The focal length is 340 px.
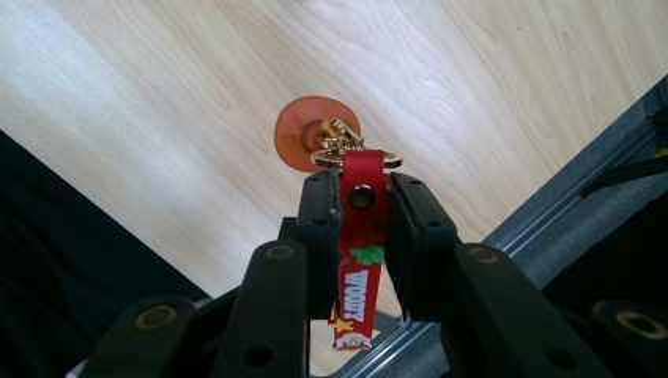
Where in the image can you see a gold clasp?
[339,145]

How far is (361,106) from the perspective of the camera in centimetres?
31.2

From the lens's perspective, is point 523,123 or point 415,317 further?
point 523,123

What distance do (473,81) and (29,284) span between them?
460 millimetres

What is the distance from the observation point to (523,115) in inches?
13.85

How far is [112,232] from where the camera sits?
12.35 inches

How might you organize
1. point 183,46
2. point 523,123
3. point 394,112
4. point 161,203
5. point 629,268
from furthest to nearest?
point 629,268
point 523,123
point 394,112
point 161,203
point 183,46

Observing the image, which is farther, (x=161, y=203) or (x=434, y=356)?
(x=434, y=356)

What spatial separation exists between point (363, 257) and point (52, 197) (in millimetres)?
313

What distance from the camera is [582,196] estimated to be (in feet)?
3.960

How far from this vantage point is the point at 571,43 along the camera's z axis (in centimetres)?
34.0

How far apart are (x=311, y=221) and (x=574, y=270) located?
147.1 cm

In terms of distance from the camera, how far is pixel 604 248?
1.209 meters

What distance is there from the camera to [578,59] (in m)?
0.347

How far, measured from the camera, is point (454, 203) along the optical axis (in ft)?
1.188

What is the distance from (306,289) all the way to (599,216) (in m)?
1.536

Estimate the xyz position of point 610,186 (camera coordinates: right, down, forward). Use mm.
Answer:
(991, -7, 1215)

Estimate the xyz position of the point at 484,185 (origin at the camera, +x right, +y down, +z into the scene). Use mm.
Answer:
(161, -4, 365)
